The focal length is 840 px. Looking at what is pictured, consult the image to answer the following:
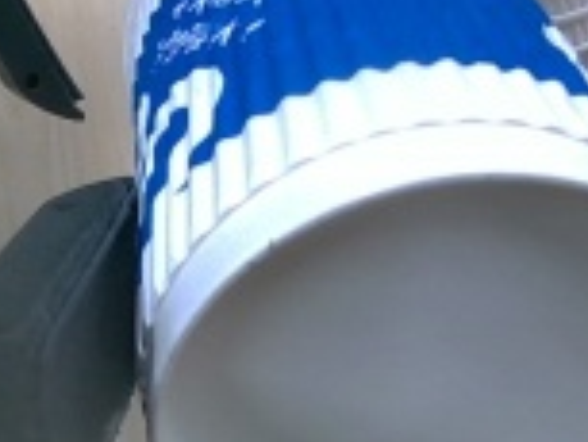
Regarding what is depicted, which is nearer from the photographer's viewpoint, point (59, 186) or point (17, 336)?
point (17, 336)

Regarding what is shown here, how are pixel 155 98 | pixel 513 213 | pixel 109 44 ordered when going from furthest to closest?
pixel 109 44 > pixel 155 98 > pixel 513 213

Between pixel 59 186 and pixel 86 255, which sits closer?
pixel 86 255

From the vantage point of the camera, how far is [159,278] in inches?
2.86

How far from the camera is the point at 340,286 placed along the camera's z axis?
0.070 metres

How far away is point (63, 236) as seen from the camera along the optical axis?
85 millimetres

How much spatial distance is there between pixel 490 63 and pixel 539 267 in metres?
0.019

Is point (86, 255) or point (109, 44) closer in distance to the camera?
point (86, 255)

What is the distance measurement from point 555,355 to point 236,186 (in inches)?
1.34

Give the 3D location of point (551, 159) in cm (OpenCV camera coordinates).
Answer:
(2.1, -0.5, 6.6)

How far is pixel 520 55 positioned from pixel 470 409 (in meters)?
0.034

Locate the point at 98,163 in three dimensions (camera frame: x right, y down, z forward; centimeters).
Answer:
(-7.3, -2.2, 31.3)

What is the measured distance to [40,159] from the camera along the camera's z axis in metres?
0.320

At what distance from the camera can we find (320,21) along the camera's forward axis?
0.264ft

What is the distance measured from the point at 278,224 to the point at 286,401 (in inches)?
0.76

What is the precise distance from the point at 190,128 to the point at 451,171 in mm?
27

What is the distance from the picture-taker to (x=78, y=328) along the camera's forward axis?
0.250 ft

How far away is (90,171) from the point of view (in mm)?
312

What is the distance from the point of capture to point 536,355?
78 millimetres

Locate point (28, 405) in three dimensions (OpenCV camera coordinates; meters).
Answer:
(-0.021, 0.015, 0.069)

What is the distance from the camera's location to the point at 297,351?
0.074 m

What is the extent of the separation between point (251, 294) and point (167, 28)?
0.039m

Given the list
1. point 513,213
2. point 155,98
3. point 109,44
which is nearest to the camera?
point 513,213
